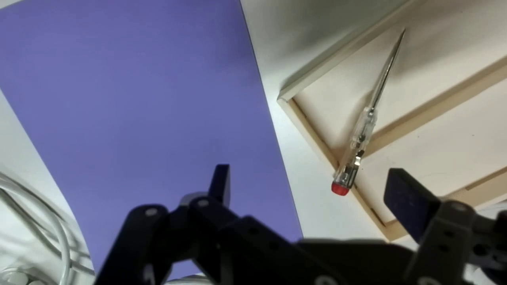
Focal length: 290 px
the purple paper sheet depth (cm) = 28.5
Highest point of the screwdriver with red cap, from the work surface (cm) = 4.6
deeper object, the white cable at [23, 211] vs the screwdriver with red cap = white cable
